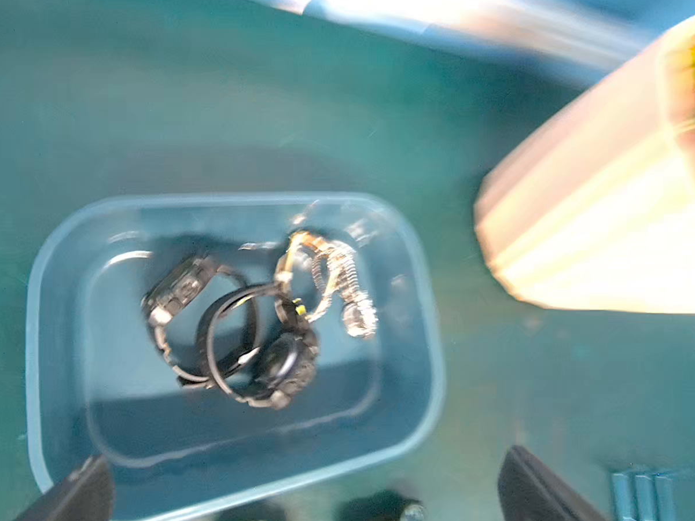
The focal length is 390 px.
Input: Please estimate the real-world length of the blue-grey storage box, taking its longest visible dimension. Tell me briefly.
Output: Roughly 24.0 cm at its longest.
